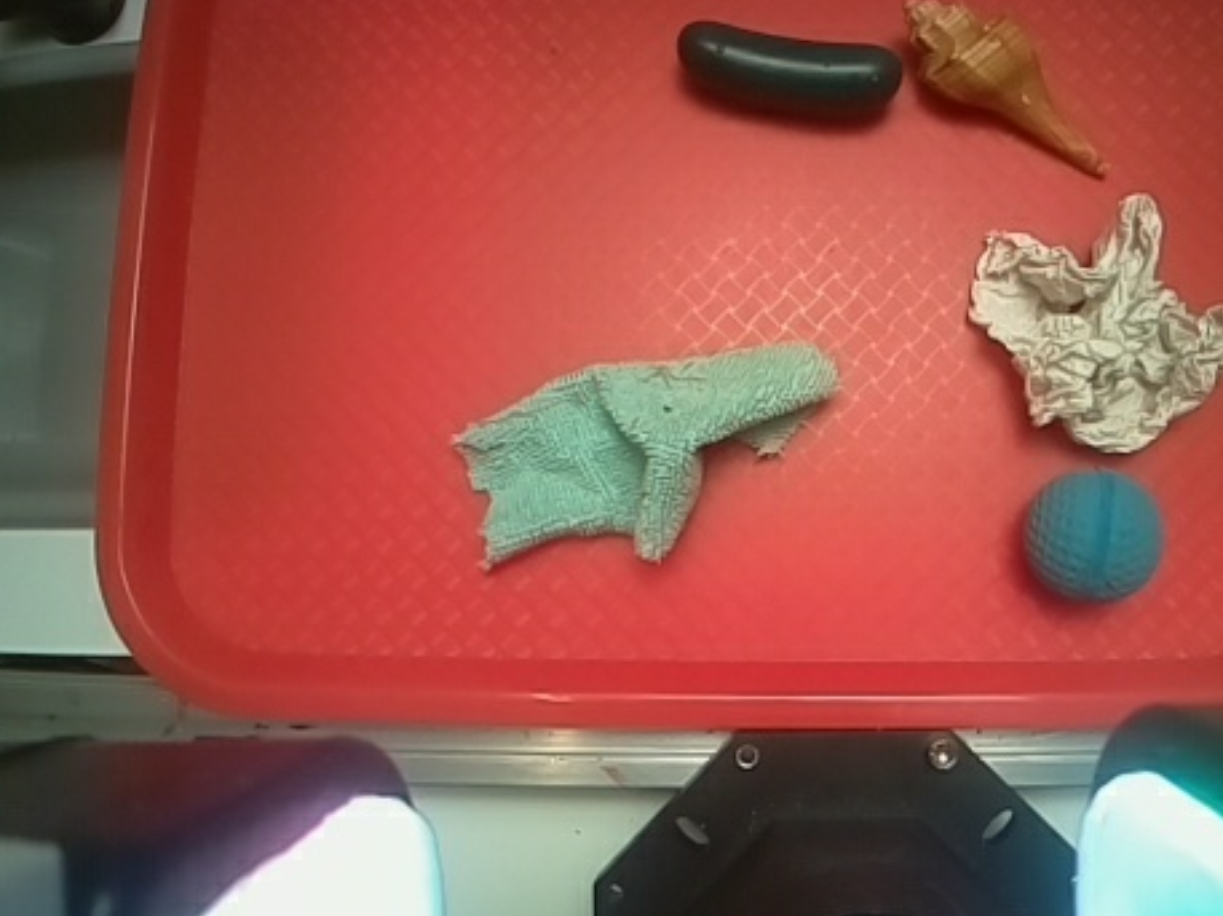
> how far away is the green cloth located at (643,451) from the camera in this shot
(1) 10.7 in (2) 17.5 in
1
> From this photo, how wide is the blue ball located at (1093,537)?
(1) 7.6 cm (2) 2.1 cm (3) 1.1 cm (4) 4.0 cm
4
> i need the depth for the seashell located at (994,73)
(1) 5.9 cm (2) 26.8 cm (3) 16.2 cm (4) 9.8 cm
2
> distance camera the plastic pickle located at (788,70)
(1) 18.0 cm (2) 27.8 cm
2
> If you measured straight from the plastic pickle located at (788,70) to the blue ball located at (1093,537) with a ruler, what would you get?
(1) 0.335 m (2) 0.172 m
2
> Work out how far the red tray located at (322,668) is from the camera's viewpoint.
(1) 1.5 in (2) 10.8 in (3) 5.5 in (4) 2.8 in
2
